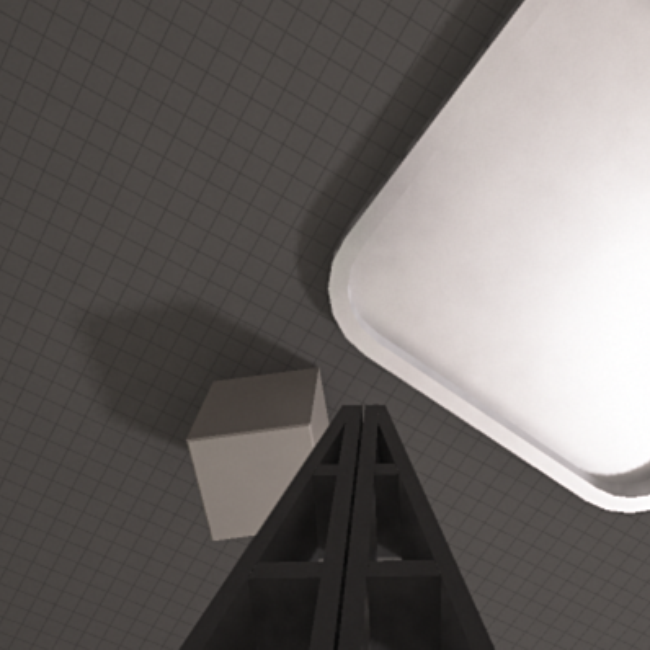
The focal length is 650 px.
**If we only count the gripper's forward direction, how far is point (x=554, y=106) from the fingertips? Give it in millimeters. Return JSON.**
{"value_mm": 134}

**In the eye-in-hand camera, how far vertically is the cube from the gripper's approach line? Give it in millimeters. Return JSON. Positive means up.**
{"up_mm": -59}

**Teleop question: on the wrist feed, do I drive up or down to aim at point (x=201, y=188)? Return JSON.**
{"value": "up"}

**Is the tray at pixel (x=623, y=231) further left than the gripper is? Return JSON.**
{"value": false}

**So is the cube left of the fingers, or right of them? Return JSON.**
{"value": "left"}

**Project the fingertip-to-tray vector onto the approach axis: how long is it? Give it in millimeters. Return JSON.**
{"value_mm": 134}

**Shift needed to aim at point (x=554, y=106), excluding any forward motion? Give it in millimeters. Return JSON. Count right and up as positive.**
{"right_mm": 67, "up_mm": 58}

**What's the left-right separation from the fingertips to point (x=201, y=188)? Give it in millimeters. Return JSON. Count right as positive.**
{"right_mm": -71}

